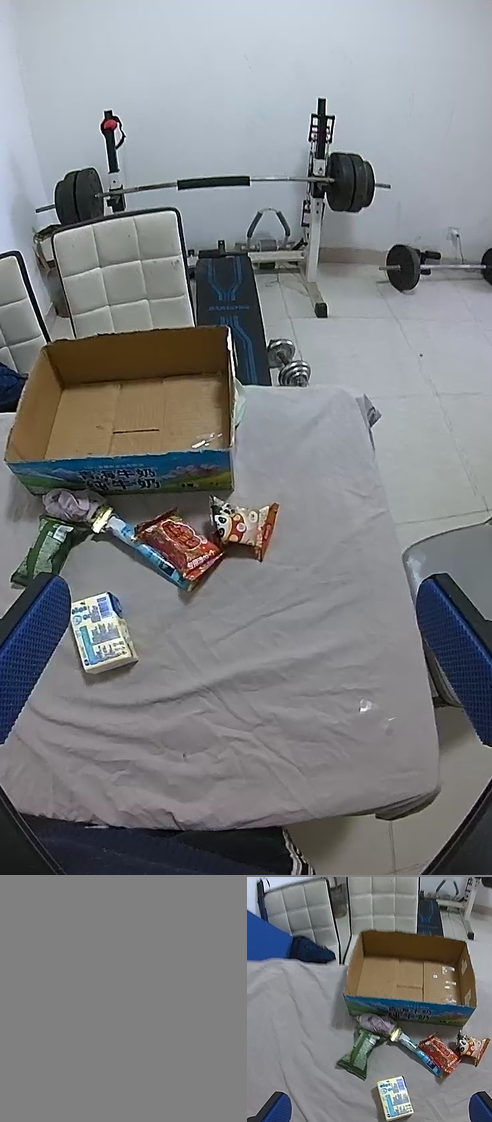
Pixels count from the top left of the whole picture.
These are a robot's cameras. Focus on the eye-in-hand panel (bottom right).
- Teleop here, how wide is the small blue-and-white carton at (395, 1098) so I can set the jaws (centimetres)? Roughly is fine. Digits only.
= 6
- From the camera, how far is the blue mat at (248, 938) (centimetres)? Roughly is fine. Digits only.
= 74
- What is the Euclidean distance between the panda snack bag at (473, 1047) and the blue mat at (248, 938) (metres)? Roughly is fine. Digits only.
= 0.94
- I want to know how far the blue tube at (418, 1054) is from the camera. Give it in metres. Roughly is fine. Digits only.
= 0.51
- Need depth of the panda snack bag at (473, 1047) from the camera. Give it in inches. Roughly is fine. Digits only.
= 19
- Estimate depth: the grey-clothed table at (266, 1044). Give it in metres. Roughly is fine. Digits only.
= 0.53
